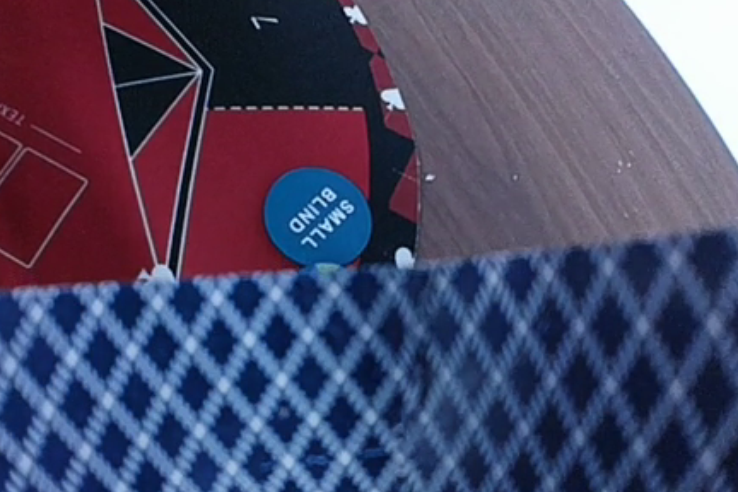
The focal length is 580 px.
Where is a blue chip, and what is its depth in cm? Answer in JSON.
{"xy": [318, 221], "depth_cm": 25.2}
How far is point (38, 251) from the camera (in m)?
0.213
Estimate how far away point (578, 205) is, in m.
0.312
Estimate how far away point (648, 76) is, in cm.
37.2
